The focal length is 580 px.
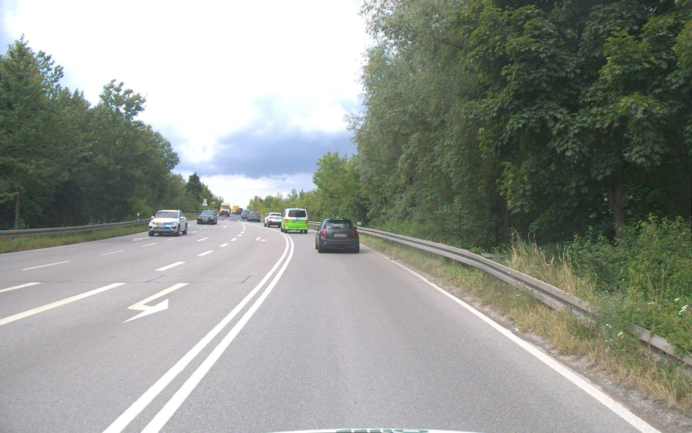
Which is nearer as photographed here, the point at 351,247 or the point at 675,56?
the point at 675,56

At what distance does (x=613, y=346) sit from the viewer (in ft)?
19.4

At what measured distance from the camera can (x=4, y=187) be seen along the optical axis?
93.3 feet

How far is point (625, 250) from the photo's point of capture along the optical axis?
1222 cm

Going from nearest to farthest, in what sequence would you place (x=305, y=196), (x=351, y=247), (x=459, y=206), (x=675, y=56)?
(x=675, y=56) → (x=459, y=206) → (x=351, y=247) → (x=305, y=196)

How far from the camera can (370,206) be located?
45591mm

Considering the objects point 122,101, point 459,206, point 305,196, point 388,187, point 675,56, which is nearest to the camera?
point 675,56

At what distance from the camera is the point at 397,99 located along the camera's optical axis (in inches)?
935

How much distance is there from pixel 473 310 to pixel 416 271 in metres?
6.91

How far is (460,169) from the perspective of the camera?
19.9 m

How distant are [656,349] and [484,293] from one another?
5.28m

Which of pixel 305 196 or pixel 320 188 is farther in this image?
pixel 305 196

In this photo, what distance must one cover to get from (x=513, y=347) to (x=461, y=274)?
710 centimetres

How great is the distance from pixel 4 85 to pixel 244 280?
27.7m

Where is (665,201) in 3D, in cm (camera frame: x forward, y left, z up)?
(1502, -810, 28)

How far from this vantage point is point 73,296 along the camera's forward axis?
36.7 ft

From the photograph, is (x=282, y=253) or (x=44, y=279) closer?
(x=44, y=279)

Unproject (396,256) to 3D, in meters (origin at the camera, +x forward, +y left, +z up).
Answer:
(21.73, -1.69, -1.54)

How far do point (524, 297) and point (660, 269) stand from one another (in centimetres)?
298

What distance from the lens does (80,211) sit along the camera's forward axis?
180 feet

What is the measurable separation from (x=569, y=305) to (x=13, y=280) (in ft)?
41.3

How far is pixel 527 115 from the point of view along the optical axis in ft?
41.9

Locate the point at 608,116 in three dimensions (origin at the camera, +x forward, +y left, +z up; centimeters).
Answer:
(1197, -528, 189)
